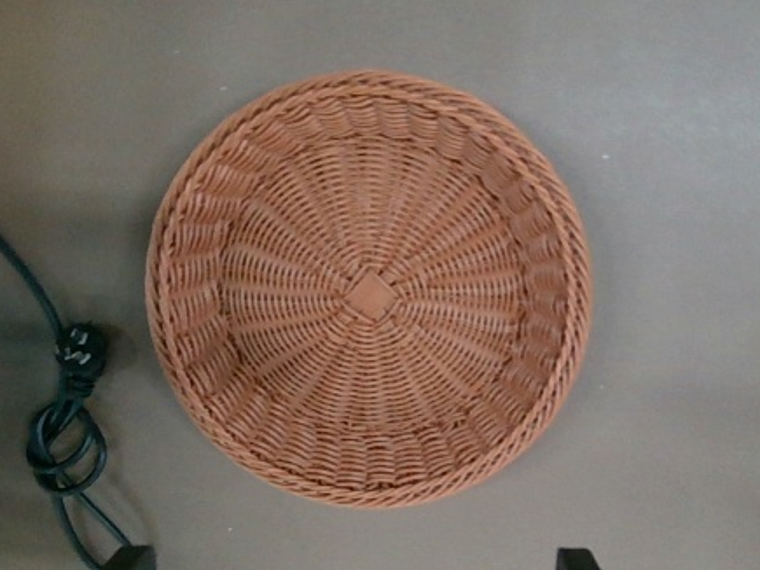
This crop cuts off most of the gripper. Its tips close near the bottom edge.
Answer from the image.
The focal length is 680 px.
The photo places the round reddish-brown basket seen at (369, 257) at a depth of 47.9cm.
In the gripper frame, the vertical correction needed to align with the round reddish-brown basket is 5.7cm up.
